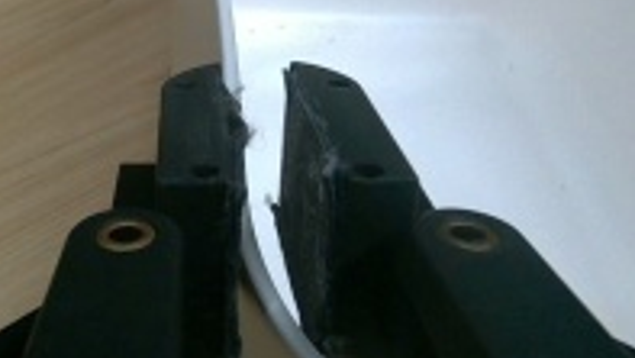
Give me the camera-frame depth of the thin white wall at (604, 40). 30 cm.
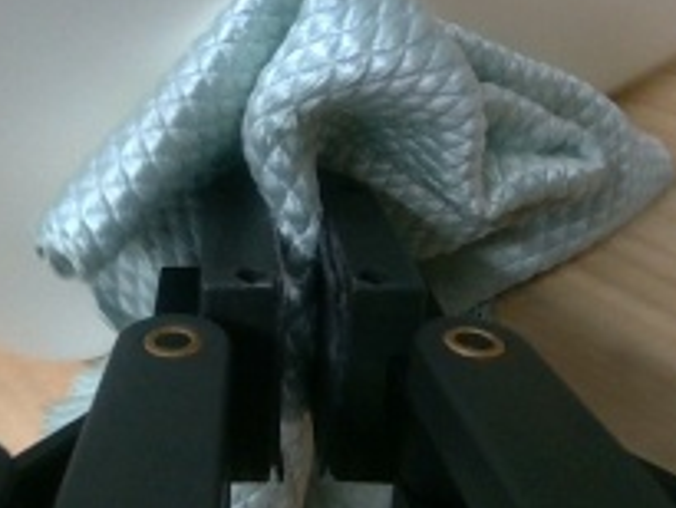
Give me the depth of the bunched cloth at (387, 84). 9 cm.
